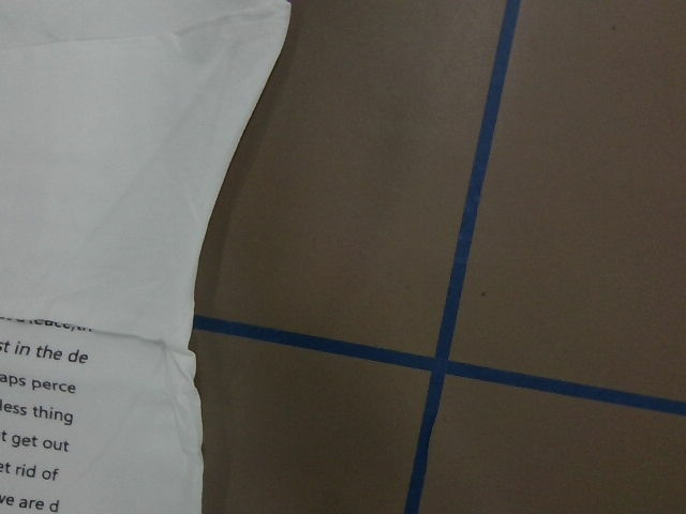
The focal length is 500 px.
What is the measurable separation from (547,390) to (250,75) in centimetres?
31.0

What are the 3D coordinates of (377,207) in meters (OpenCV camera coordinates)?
(0.024, -0.035, 0.355)

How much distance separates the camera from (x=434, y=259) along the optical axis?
35.6 cm

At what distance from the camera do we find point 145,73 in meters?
0.35

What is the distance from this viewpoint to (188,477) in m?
0.35

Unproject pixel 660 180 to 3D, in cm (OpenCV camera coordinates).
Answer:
(22.8, -5.4, 35.6)

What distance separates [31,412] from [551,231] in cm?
39.3

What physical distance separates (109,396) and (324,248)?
185 mm

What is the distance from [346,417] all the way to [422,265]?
12.2 centimetres

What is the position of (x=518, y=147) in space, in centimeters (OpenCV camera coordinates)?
(12.4, -7.8, 35.5)

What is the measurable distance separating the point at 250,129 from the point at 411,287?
0.16 m

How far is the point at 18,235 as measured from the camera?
35.1 cm

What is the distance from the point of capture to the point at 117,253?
0.35m

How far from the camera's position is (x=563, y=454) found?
1.174 feet

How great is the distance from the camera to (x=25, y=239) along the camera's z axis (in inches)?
13.83

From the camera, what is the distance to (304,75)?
0.35 metres

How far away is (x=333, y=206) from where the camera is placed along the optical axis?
354mm

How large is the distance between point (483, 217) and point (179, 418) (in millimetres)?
259
